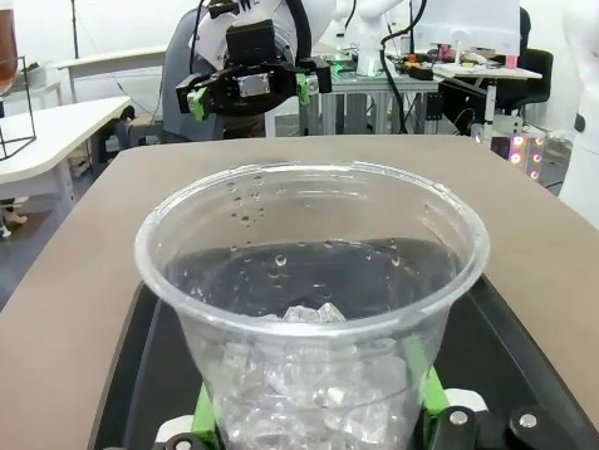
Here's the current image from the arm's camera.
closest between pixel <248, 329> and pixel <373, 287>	pixel <248, 329>
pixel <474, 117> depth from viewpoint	2.54 meters
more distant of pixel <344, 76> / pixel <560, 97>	pixel <560, 97>
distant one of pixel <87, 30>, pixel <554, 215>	pixel <87, 30>
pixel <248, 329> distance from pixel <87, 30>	4.07 meters
